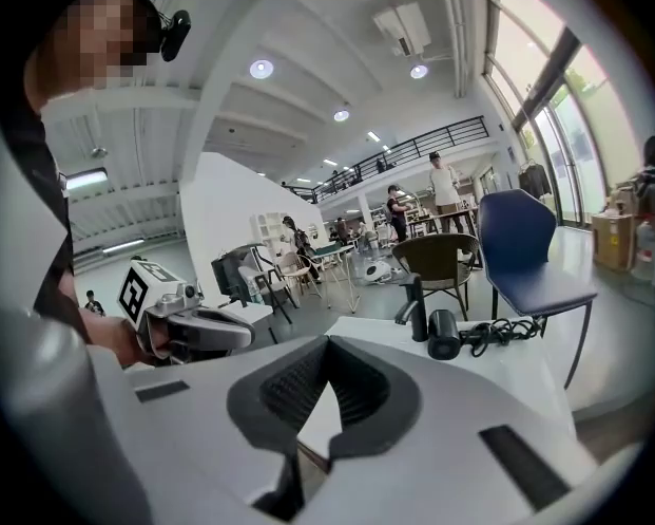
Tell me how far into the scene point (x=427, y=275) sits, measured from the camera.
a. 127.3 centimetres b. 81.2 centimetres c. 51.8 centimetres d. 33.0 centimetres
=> b.
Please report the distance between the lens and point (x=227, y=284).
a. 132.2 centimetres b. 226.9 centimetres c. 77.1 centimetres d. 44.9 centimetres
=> b.
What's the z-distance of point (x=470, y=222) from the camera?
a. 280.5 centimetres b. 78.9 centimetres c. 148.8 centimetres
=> c.
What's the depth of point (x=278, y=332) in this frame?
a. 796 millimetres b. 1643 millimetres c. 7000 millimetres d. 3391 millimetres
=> b.
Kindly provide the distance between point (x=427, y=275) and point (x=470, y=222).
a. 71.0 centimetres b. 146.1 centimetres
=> b.
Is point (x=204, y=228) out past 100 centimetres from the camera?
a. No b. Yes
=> b.
